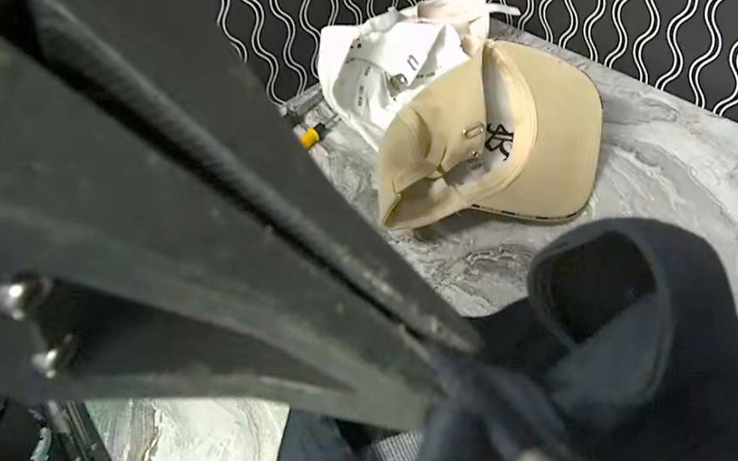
From the viewpoint of this shot, is pixel <393, 26> under 300 millimeters away? (yes/no) no
What's the distance from my viewpoint to pixel <696, 138>? Give it in millimeters. A rough figure will do. Digits only. 660
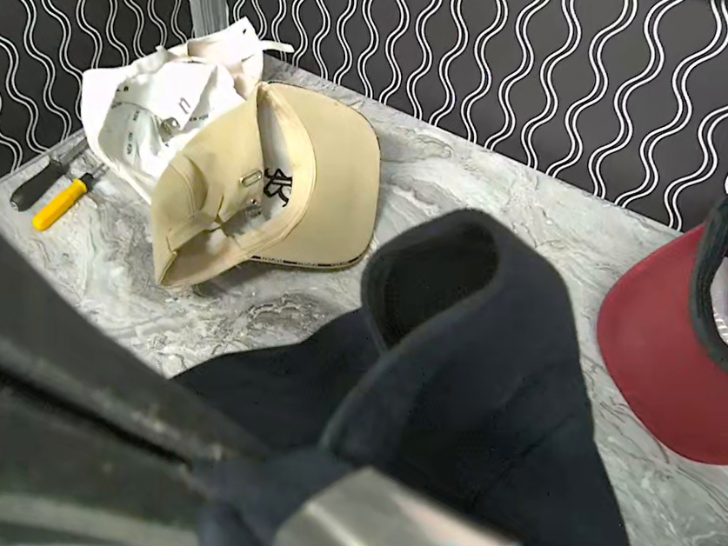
From the viewpoint of this shot, is pixel <435, 27> under 300 millimeters away? (yes/no) no
What's the distance from my viewpoint to pixel <400, 50>? Give it in millimeters. A rough figure will do. Digits only. 773
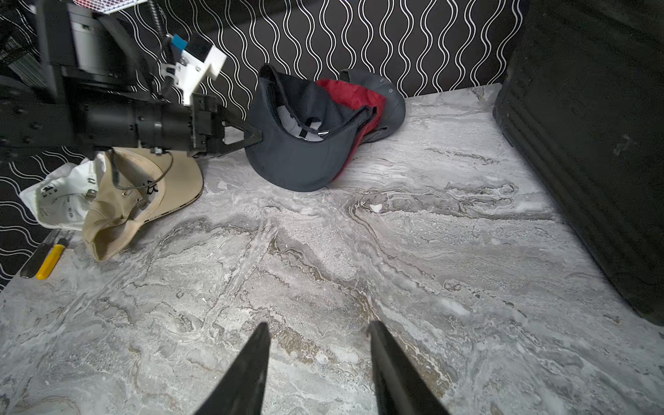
From the viewpoint of this shot, is pixel <104, 137> under 540 millimeters away? (yes/no) yes
What's the distance from my viewpoint to pixel <553, 121>? Give it in millimeters. A rough figure will do. Digits only. 276
